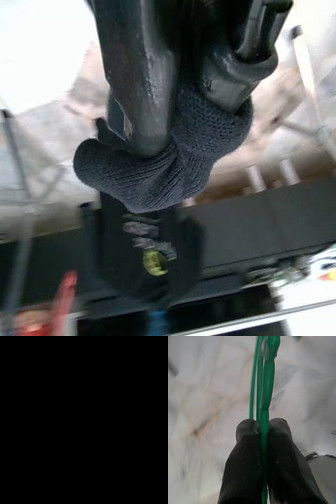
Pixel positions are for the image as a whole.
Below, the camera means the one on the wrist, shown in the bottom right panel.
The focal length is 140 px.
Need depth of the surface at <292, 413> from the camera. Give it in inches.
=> roughly 24.3 in
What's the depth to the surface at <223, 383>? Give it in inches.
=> roughly 26.7 in
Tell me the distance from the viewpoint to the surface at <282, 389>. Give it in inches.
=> roughly 24.9 in
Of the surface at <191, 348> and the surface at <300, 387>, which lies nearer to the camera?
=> the surface at <300, 387>
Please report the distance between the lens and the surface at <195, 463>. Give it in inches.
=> roughly 26.6 in
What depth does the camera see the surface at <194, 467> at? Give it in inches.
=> roughly 26.5 in
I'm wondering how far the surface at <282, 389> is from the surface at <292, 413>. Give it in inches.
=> roughly 4.6 in
